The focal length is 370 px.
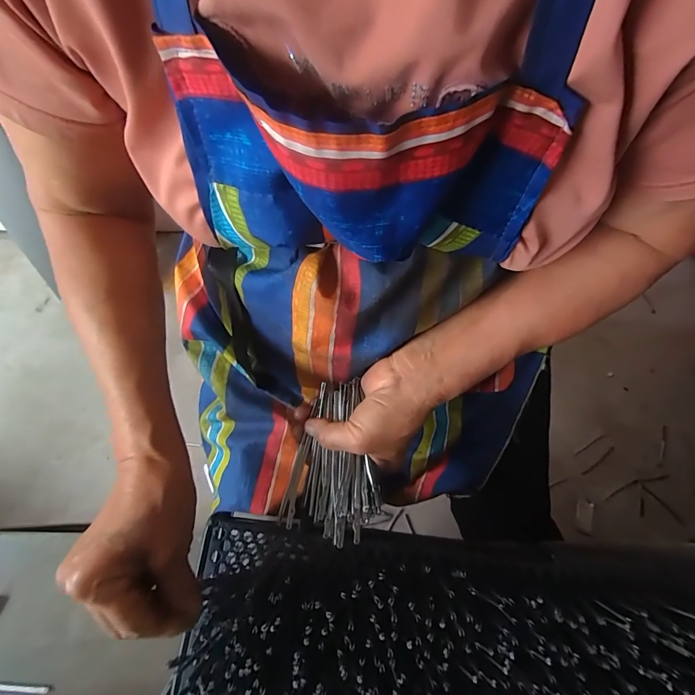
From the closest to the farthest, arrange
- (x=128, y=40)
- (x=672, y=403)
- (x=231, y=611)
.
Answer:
(x=128, y=40)
(x=231, y=611)
(x=672, y=403)

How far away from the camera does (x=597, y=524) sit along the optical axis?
0.816m

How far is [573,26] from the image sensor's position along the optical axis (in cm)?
13.5

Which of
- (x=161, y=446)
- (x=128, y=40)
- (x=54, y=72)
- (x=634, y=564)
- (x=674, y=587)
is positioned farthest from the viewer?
(x=634, y=564)

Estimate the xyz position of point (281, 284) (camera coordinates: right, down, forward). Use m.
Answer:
(-0.049, -0.046, 0.274)

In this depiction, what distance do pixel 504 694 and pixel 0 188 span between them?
4.109 feet

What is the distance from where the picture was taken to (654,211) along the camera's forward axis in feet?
0.777

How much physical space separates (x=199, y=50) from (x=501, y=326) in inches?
9.59

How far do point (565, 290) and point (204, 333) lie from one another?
1.121 ft

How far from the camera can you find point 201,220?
238mm

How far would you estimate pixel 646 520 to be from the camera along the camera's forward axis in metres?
0.803

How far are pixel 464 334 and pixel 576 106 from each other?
0.529 feet

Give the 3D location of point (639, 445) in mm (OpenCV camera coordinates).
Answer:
(690, 231, 875)

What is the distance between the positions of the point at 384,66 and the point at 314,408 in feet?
0.820

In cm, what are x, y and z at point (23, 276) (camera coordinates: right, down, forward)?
(-96.7, -21.3, 110.6)

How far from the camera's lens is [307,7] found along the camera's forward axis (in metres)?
0.133

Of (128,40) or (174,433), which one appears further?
(174,433)

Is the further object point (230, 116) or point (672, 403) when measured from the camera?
point (672, 403)

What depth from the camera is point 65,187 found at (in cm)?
25.3

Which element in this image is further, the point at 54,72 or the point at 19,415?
the point at 19,415

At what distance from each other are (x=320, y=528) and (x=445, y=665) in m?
0.129

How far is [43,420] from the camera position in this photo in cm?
97.0

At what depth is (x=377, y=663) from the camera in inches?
10.01
